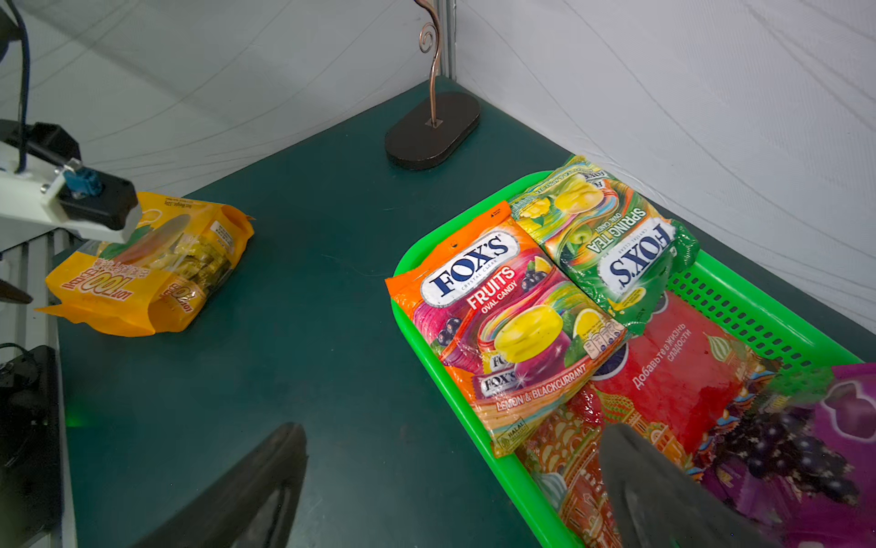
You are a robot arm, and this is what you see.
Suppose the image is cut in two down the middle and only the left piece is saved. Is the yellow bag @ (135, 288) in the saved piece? yes
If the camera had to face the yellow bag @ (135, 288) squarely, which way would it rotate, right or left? left
